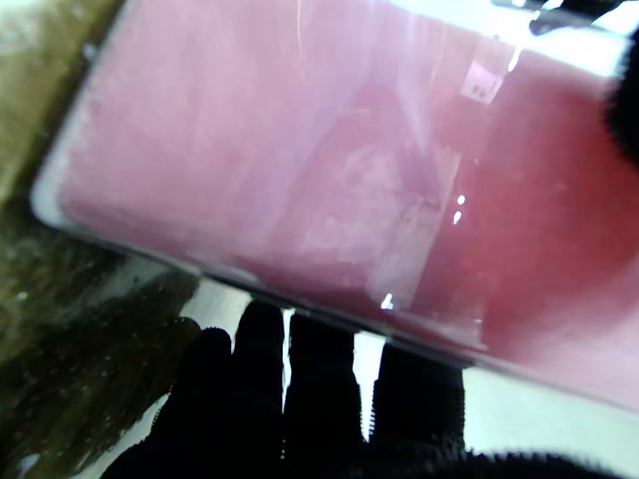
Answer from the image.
> Work out how far the spot at pixel 62,152 is from the camera's viewpoint. I need it in cm.
The camera is 5.6 cm from the spot at pixel 62,152.
> For the spot at pixel 220,310 and the spot at pixel 46,450, whose distance to the camera is larger?
The spot at pixel 220,310 is farther.
> At what distance from the camera does the spot at pixel 129,283 appear, in cm?
9.2 cm or so.
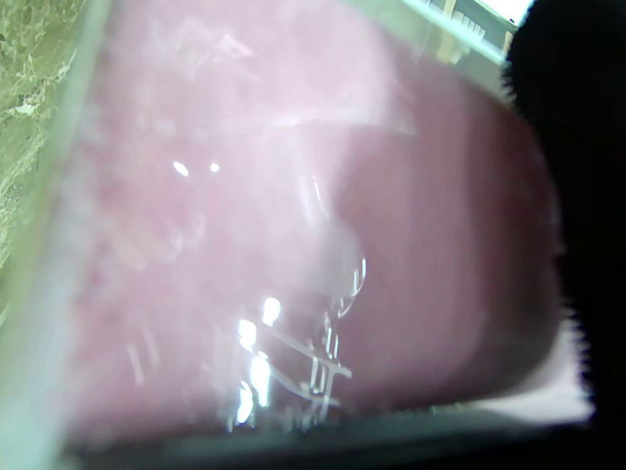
> Work out how far the spot at pixel 10,91 is from the camera's viewpoint. I need it in cm.
The camera is 23.3 cm from the spot at pixel 10,91.
> For the spot at pixel 2,124 and the spot at pixel 38,123, whose distance to the camera is larger?
The spot at pixel 38,123 is farther.
> At what distance from the camera does the spot at pixel 11,42 appear, in cm?
21.2 cm or so.
